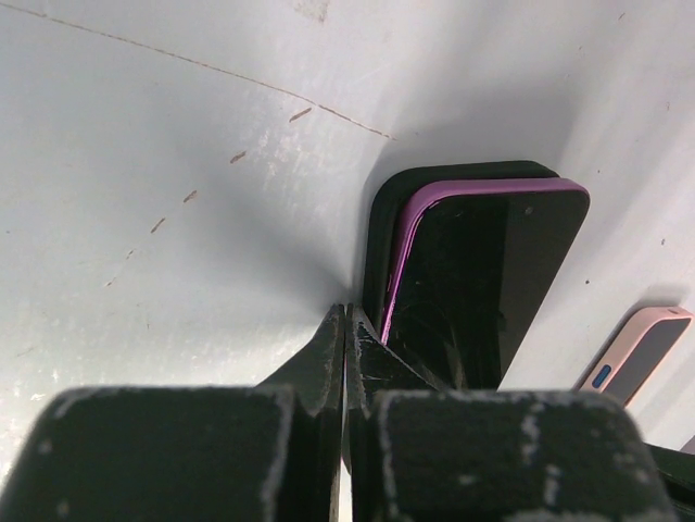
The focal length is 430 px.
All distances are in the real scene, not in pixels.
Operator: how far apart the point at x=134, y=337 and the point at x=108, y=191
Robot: 4.5 centimetres
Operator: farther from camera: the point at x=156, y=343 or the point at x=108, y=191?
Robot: the point at x=156, y=343
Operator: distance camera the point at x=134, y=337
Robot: 12.2 centimetres
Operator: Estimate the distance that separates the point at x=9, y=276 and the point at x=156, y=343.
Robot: 4.1 centimetres
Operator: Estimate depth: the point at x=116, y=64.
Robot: 8.7 centimetres
